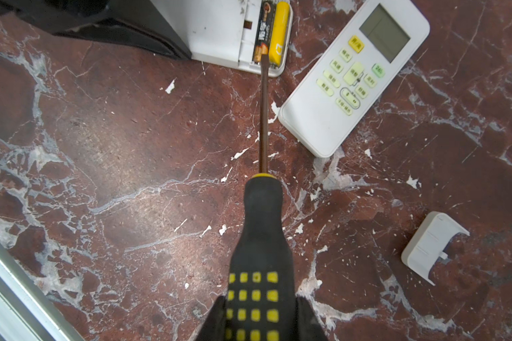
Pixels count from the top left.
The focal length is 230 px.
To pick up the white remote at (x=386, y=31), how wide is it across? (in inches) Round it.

2

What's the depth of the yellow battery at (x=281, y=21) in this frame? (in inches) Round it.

7

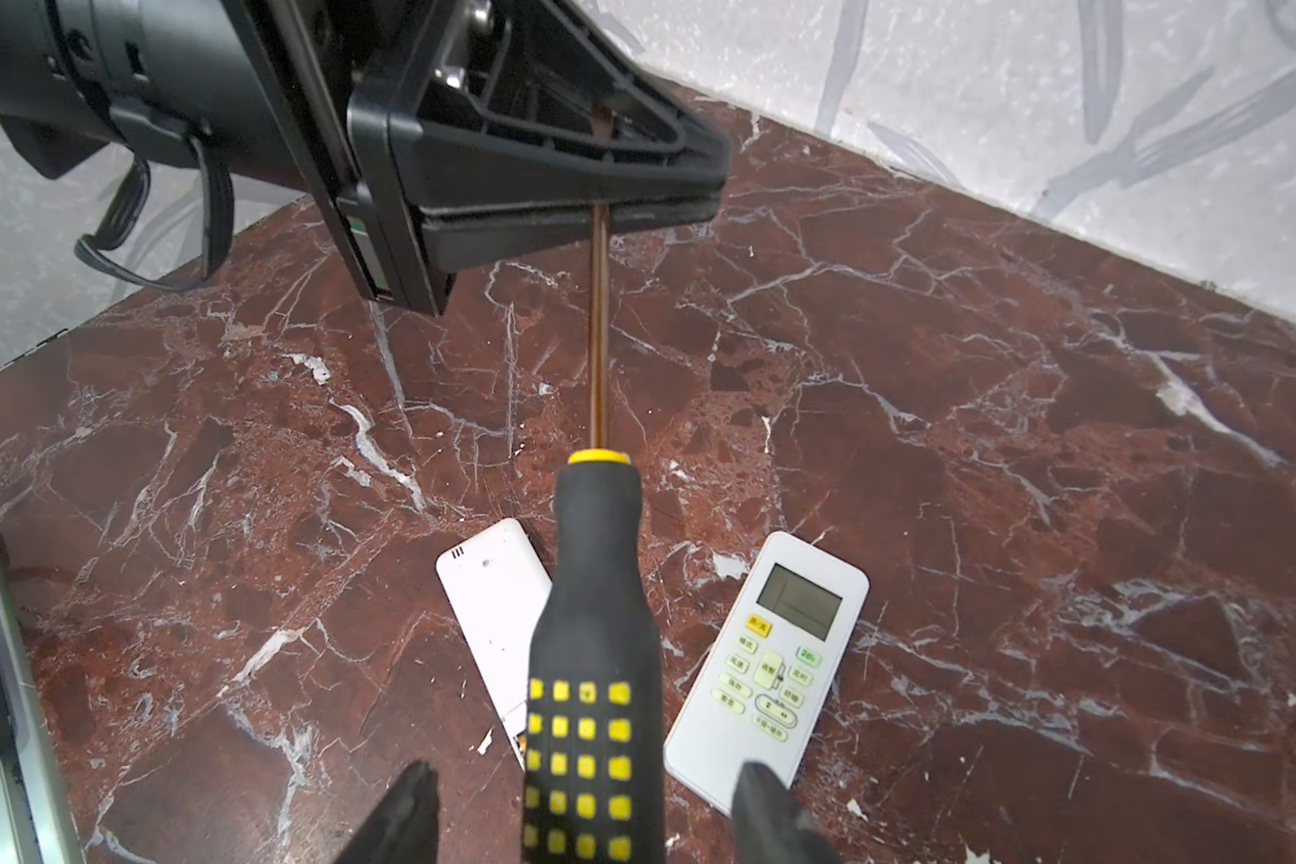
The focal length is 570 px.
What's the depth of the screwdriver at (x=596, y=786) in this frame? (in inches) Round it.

4

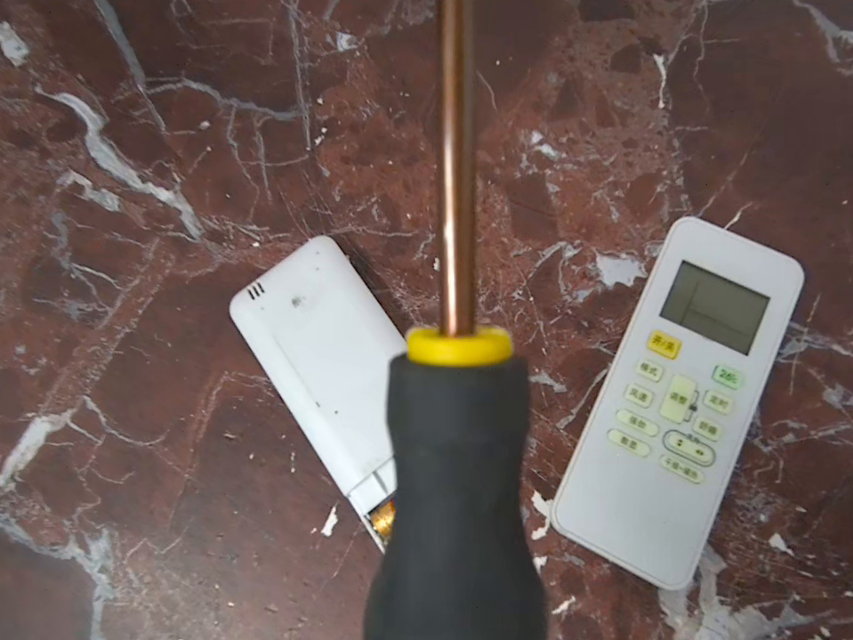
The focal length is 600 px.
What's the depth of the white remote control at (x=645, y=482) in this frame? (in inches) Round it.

9

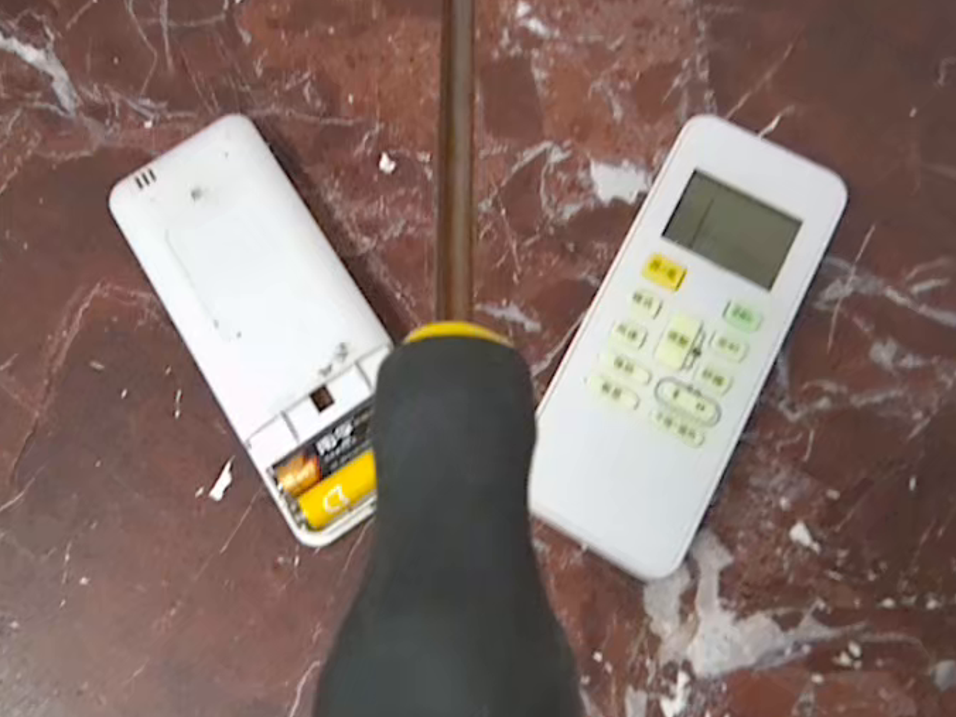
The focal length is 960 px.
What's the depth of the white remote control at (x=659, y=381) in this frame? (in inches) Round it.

11

